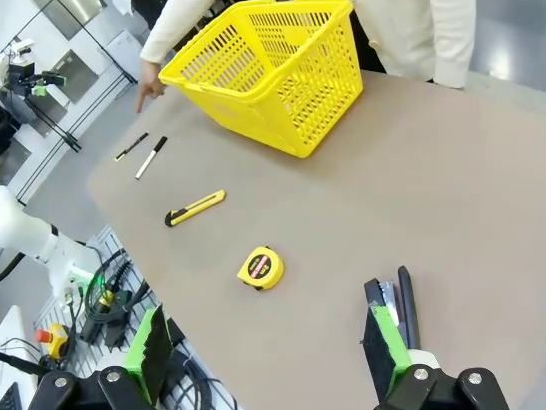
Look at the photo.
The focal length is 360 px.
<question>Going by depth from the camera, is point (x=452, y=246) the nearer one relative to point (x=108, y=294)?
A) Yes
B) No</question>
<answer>A)</answer>
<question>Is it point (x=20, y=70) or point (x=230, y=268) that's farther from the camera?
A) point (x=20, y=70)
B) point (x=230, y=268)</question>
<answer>A)</answer>
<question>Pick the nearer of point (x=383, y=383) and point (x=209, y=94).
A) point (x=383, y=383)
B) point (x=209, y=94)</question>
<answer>A)</answer>
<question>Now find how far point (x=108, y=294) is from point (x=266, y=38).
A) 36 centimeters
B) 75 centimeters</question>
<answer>B)</answer>
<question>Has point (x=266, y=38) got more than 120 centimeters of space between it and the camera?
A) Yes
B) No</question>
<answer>B)</answer>
